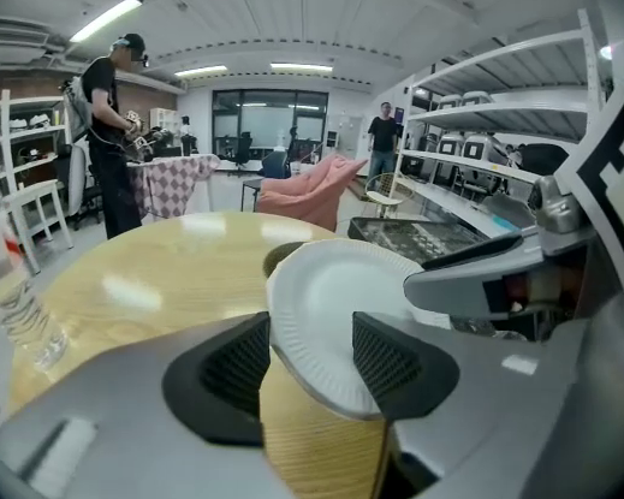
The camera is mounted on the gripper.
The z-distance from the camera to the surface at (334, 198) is 108.9 centimeters.
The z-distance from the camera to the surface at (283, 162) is 202.0 centimeters.
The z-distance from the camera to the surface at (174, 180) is 110.3 centimeters.
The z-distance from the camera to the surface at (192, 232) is 34.5 centimeters.
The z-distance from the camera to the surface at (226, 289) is 23.6 centimeters.
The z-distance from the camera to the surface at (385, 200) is 182.7 centimeters.
